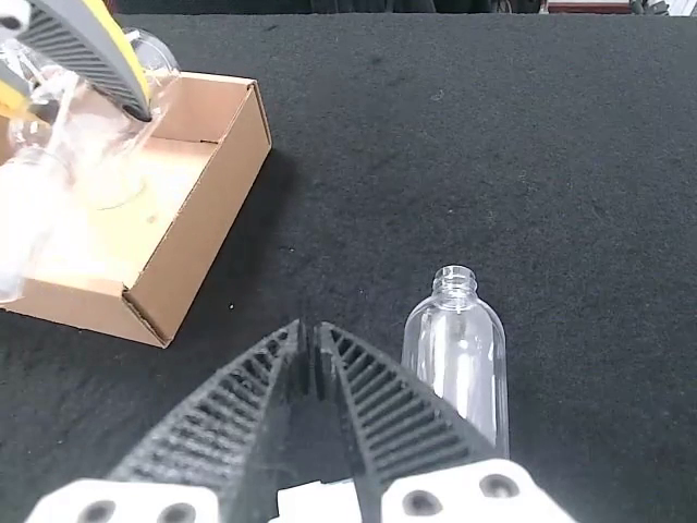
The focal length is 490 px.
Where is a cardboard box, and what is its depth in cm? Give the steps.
Position in the image: (120, 271)
Edges: (84, 328), (248, 80)
Apparent size = √((248 - 84)² + (328 - 80)²) = 297 px
Real size ≈ 16.0 cm
Depth = focal length × real size / apparent size = 490 × 16.0 / 297 = 26.4 cm
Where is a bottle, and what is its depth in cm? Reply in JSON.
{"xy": [453, 349], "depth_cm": 19.1}
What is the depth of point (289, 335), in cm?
12.8
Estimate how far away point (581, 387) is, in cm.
21.5
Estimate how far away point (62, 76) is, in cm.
18.9
